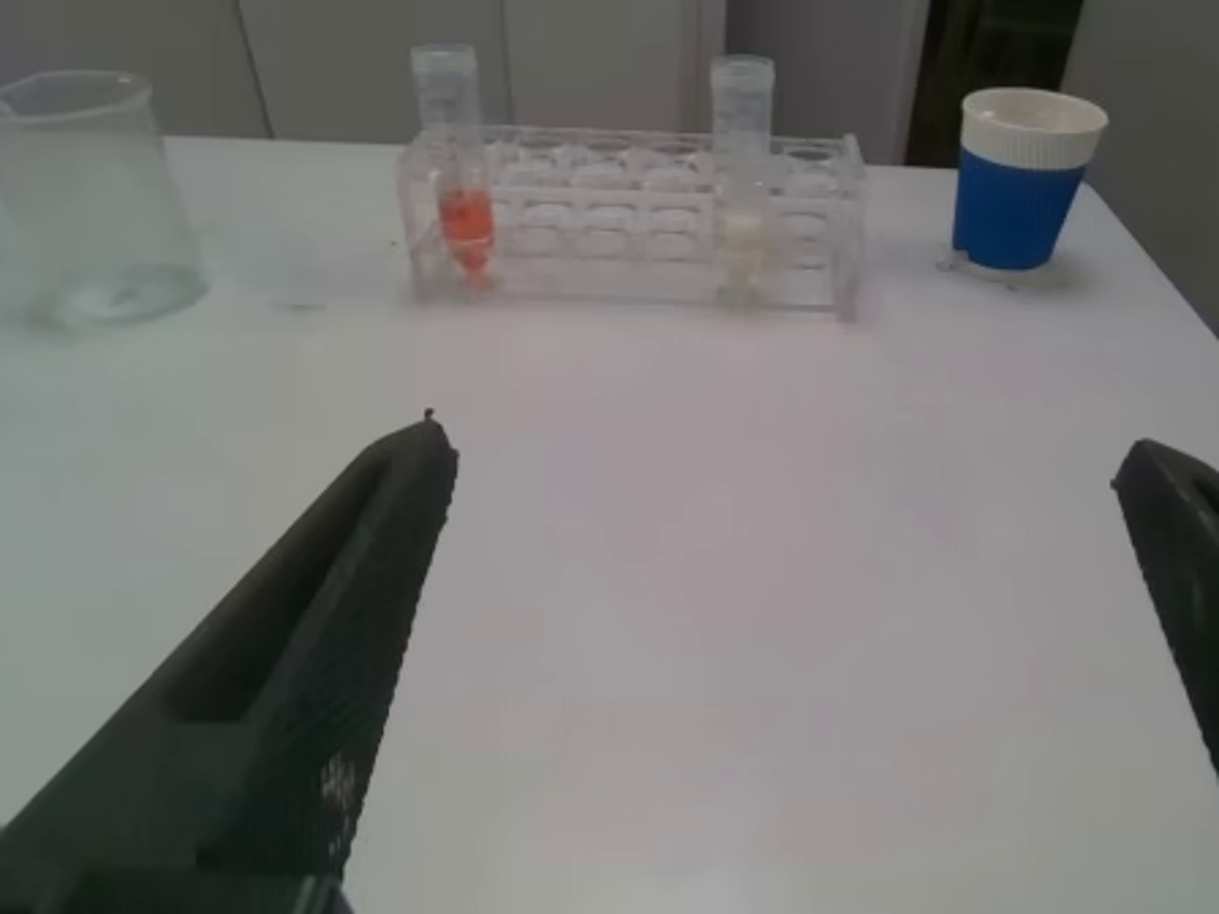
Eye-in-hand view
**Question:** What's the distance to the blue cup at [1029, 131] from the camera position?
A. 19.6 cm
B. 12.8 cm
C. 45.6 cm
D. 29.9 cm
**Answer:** C. 45.6 cm

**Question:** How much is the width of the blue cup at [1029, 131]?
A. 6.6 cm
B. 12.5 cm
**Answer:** A. 6.6 cm

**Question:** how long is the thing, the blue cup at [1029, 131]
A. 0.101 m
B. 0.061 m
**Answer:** A. 0.101 m

